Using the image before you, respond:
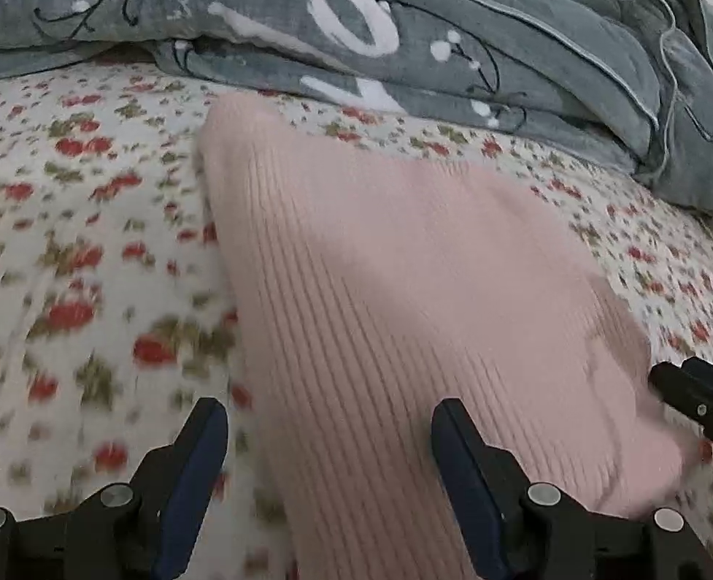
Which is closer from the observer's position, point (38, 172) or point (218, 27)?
point (38, 172)

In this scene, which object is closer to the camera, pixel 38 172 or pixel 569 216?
pixel 38 172

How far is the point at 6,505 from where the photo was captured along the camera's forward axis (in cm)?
10.6

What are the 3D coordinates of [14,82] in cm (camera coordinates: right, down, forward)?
(-31.3, -19.5, 29.2)

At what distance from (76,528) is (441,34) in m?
0.450

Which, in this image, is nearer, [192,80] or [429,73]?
[192,80]

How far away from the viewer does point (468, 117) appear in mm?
429

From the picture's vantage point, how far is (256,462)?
0.495ft

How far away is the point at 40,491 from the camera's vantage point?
0.379ft

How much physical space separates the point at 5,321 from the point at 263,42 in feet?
1.011

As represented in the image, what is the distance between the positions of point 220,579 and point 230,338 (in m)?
0.101

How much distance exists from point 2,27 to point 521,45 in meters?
0.500

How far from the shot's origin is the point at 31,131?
0.256m

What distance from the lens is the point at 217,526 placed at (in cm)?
13.0

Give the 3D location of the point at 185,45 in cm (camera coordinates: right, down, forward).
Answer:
(-15.3, -22.5, 34.7)

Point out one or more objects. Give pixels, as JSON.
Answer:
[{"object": "pink knit garment", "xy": [409, 312]}]

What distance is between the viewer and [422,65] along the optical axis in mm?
388

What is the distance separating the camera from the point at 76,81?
1.035 ft
